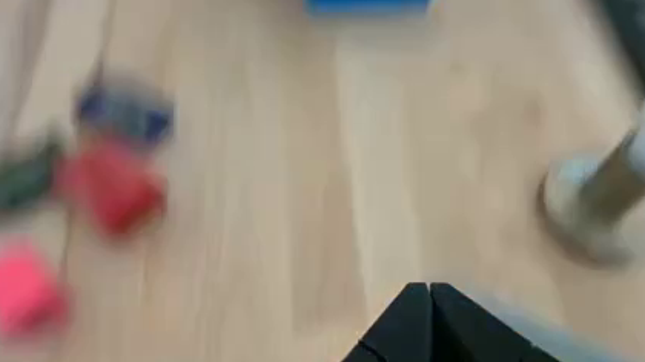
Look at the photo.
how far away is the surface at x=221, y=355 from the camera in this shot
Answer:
Approximately 0.301 m.
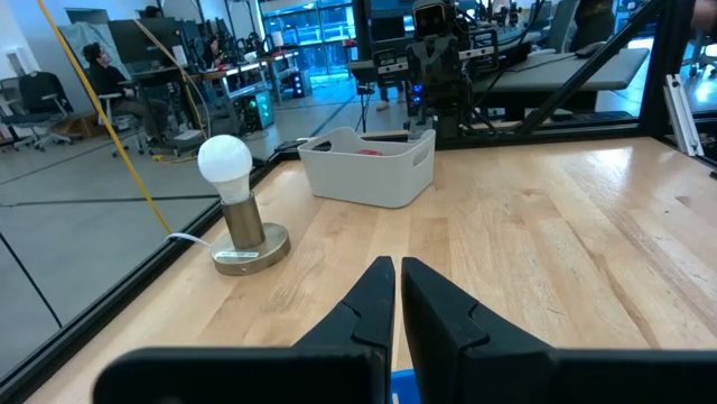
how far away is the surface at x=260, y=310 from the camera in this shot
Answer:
Approximately 0.371 m.
